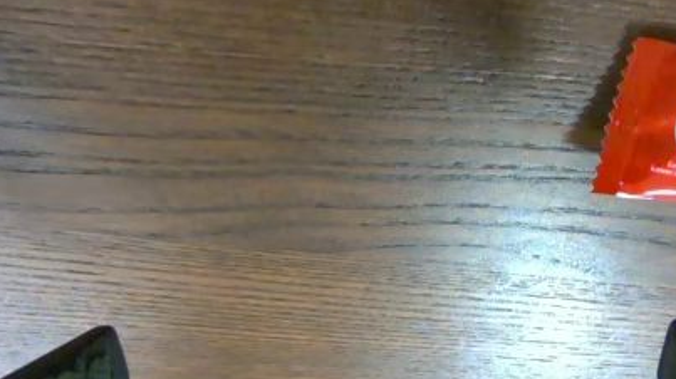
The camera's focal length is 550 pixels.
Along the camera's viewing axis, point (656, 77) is 10.2 centimeters out.
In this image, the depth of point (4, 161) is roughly 12.2 centimeters.
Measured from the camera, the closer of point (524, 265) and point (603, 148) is point (603, 148).
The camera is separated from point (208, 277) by 13.8 centimeters.
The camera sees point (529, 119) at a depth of 11.4 centimeters.
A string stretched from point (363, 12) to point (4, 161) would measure 8.2 centimeters.
